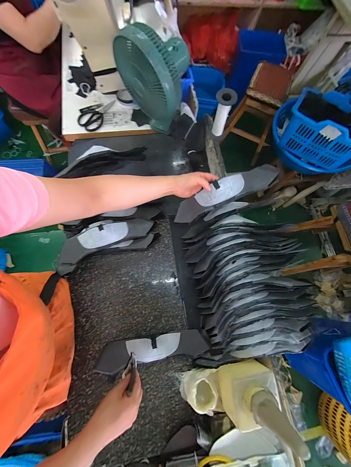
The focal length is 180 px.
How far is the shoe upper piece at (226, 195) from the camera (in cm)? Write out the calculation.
Opposite edges: (175, 215), (279, 171)
Physical span ≈ 32.5 cm
Span in the image = √((279 - 175)² + (215 - 171)²) = 113 px
Depth = focal length · physical span / span in the image = 180 · 32.5 / 113 = 51.8 cm
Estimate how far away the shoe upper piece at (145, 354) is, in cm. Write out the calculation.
Opposite edges: (95, 365), (207, 342)
Physical span ≈ 32.7 cm
Span in the image = √((207 - 95)² + (365 - 342)²) = 114 px
Depth = focal length · physical span / span in the image = 180 · 32.7 / 114 = 51.6 cm
